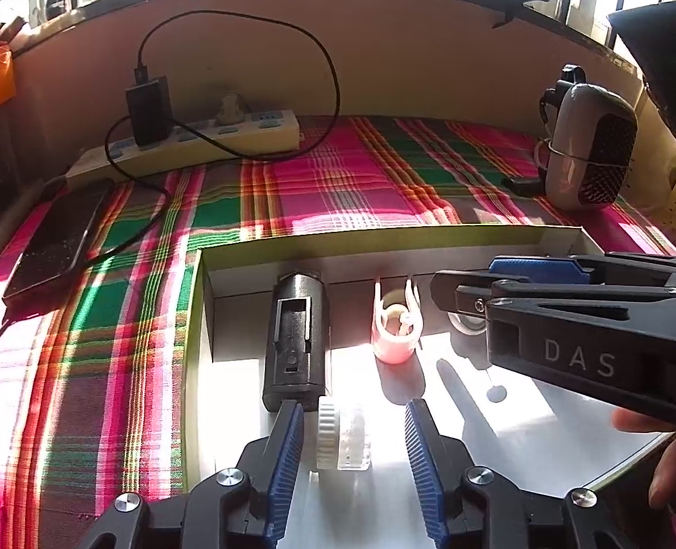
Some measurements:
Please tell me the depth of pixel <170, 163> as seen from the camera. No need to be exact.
Around 31 cm
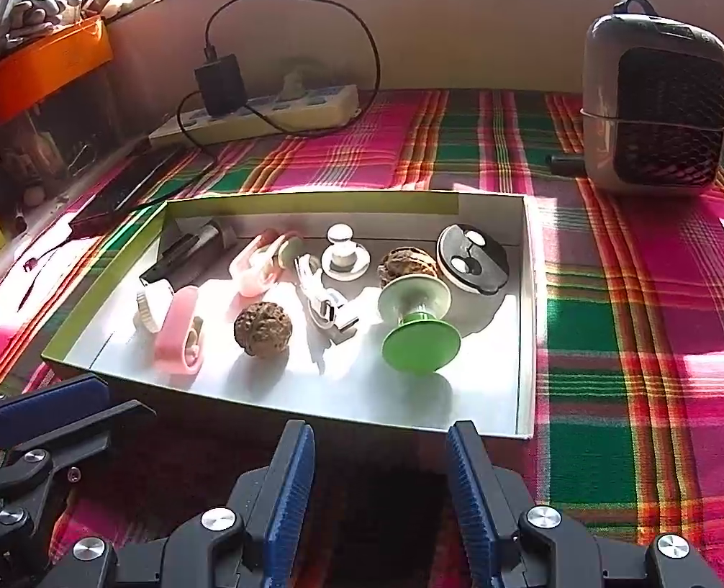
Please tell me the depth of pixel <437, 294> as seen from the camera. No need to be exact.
Around 20 cm
